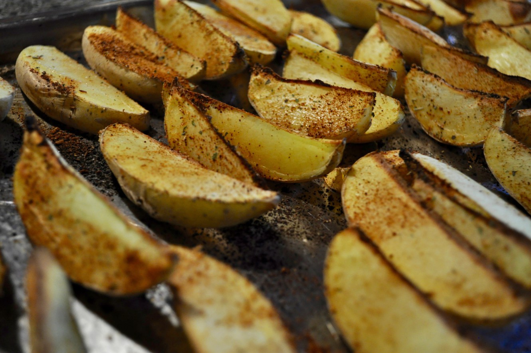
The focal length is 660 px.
Estimate the camera's range to the potato wedge located at (178, 183).
27.6 centimeters
Let me know the depth of the potato flesh located at (83, 225).
25.4 centimeters
Depth-wise, how much farther is pixel (217, 117) than pixel (476, 292)?
7.3 centimeters
Of pixel (113, 274) and pixel (129, 81), which sits deeper in the scene?
pixel (129, 81)
Length of the straight line joining the potato wedge located at (178, 183) and the potato flesh located at (83, 225)?
4.3 centimeters
